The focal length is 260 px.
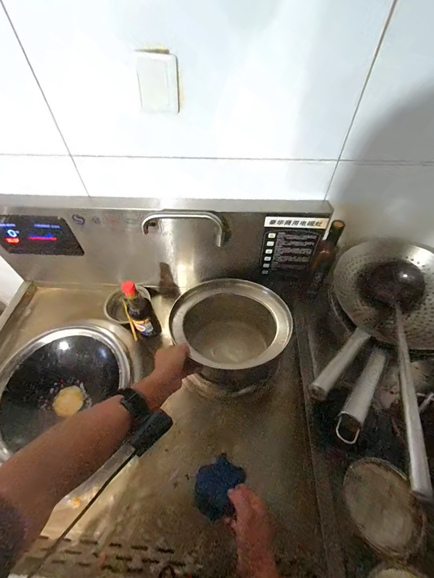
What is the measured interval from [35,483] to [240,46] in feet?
2.422

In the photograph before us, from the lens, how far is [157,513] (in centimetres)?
56.6

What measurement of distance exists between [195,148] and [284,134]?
206 mm

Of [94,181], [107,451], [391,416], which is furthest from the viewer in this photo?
[94,181]

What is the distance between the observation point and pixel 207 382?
71.1 cm

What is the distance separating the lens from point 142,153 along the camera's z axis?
2.040ft

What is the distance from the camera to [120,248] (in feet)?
3.335

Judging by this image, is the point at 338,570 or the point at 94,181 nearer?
the point at 338,570

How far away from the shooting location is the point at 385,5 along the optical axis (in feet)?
1.292

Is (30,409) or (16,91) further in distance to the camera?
(16,91)

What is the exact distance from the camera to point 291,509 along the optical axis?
57.1 centimetres

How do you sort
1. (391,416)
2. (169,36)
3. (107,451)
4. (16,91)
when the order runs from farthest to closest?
(16,91)
(391,416)
(169,36)
(107,451)

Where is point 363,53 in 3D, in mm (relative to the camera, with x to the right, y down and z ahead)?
(247, -397, 440)

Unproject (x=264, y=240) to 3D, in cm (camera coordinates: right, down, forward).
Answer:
(12.8, -13.0, 70.1)

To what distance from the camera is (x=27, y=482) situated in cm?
31.8

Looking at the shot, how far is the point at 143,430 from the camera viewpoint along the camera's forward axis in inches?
16.82

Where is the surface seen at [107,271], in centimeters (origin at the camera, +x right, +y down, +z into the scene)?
(-43.3, -6.8, 103.3)

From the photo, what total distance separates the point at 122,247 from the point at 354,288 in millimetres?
818

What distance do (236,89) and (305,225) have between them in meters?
0.327

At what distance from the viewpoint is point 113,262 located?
1.028 metres

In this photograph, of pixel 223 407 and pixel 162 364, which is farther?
pixel 223 407

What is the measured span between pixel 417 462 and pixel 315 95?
0.634m

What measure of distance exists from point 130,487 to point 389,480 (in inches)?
21.76
